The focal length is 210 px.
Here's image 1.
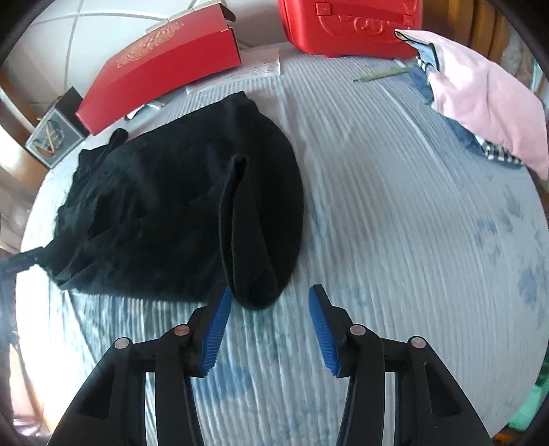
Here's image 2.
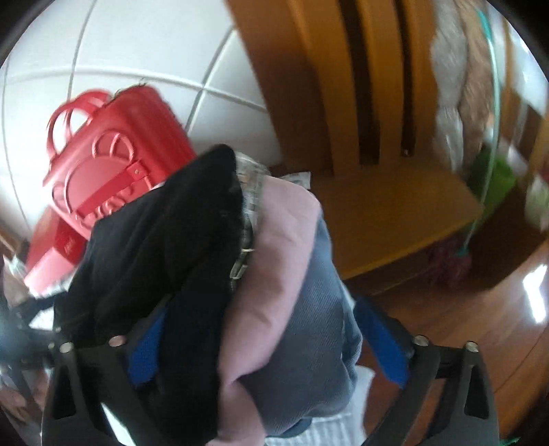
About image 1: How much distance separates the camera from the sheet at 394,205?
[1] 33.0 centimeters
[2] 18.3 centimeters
2

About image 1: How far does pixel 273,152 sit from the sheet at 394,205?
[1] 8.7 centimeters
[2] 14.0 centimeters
2

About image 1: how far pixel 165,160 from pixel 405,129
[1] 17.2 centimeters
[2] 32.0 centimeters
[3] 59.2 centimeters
2

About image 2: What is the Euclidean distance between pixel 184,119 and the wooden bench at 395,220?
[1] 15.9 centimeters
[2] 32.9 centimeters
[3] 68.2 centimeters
3

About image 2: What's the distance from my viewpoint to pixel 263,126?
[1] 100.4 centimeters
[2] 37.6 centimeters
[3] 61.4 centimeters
3

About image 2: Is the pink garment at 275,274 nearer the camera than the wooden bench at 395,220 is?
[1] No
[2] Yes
2

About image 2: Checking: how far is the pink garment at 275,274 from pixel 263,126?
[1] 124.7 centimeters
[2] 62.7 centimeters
2

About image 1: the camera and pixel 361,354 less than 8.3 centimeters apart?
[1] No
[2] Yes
2

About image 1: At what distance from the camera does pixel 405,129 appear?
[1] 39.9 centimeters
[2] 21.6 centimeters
2

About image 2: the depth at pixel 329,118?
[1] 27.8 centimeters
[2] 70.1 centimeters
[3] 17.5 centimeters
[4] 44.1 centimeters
4

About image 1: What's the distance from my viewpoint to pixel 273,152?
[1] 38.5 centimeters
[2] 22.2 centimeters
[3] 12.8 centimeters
2

